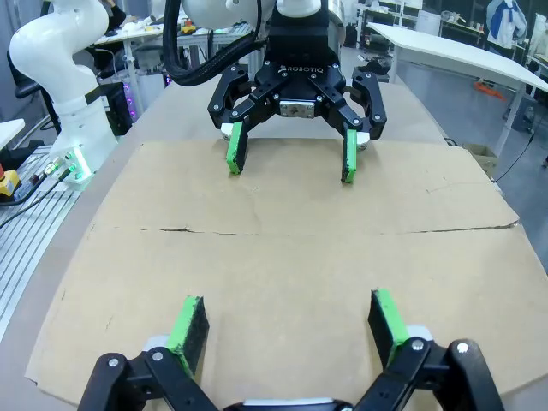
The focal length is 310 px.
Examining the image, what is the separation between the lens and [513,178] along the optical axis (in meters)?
1.84

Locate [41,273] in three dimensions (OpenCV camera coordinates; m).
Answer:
(-0.277, 0.073, 0.291)

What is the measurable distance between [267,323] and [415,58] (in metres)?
1.39

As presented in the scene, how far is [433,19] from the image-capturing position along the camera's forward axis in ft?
9.96

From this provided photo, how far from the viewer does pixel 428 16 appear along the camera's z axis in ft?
9.99

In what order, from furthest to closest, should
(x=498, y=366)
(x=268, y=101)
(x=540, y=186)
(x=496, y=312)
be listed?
(x=540, y=186) → (x=268, y=101) → (x=496, y=312) → (x=498, y=366)

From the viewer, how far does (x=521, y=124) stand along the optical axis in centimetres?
248.6

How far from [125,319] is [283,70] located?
0.24m

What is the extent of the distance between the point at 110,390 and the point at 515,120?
148.54 inches

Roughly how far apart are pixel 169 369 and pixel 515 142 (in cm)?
327.6

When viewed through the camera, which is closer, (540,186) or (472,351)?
(472,351)

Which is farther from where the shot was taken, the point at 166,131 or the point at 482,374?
the point at 166,131

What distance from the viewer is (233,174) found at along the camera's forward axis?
0.25 meters

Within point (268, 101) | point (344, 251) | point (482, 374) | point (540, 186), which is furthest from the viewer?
point (540, 186)

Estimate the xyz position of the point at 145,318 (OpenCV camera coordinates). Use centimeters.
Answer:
(-6.3, 5.2, 13.7)

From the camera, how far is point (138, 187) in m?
0.21

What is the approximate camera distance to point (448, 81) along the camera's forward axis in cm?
339.9

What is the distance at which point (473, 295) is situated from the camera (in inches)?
5.72

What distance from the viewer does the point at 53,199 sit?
1.964 feet

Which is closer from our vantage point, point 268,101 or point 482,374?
point 482,374

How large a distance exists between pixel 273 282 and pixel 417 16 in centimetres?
443.7

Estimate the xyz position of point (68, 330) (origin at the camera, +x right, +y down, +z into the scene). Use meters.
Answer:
(-0.106, 0.061, 0.126)

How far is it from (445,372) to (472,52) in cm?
183.5
